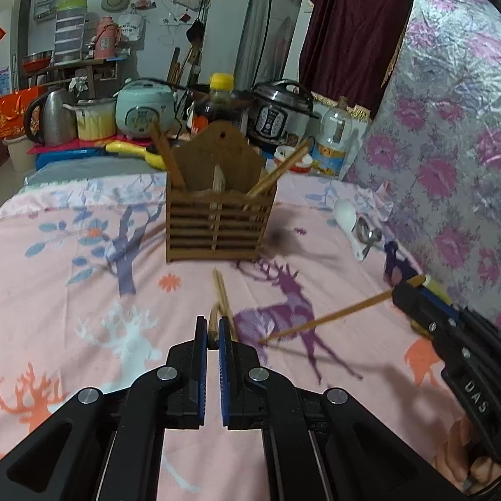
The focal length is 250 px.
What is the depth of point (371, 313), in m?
0.338
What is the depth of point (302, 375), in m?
0.261
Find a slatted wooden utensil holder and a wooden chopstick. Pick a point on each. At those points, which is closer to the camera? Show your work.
Slatted wooden utensil holder: at (208, 225), depth ≈ 34.8 cm
Wooden chopstick: at (160, 139), depth ≈ 23.2 cm
Compare the depths: 23.2 < 34.8
Closer: wooden chopstick
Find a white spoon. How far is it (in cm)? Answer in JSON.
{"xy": [345, 215], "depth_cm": 53.5}
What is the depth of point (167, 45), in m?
1.578
